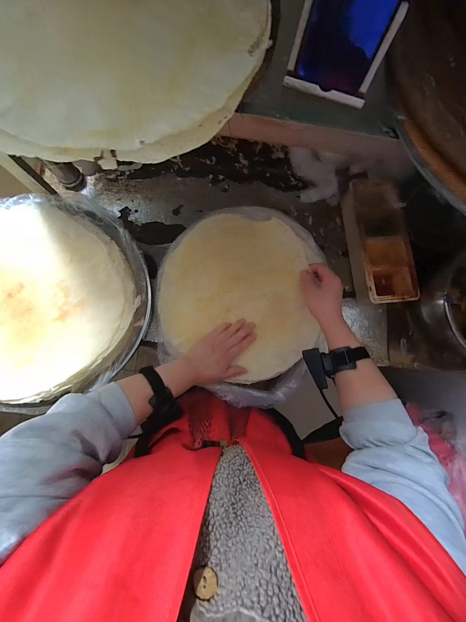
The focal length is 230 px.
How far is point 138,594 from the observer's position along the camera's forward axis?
5.34 inches

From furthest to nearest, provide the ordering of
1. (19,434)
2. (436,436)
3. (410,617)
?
(436,436) → (19,434) → (410,617)

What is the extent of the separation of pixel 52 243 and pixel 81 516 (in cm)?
45.5

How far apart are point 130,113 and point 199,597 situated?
39.7cm

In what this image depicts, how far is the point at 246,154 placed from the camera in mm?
611

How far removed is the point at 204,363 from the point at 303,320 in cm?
22.2

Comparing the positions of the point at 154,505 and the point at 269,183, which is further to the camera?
the point at 269,183

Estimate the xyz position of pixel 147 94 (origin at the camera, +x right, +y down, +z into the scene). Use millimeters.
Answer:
(-87, -220, 231)

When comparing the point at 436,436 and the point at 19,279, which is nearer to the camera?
the point at 19,279

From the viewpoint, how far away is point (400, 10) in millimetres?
215

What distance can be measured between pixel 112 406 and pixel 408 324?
2.190 ft

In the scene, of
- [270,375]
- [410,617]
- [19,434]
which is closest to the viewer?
[410,617]

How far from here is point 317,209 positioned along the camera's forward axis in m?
0.595

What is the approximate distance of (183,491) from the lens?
7.55 inches

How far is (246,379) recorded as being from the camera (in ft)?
1.545

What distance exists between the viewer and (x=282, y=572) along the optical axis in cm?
15.2

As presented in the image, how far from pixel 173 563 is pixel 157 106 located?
38.6 centimetres

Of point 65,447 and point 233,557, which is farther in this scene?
point 65,447

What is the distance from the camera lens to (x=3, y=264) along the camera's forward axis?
1.435ft

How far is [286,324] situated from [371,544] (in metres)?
0.348

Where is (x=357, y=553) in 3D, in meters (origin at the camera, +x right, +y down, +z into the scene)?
(0.092, 0.178, 0.166)

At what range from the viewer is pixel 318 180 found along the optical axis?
576 mm

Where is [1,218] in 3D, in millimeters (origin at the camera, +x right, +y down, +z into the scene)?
(-441, -176, 431)
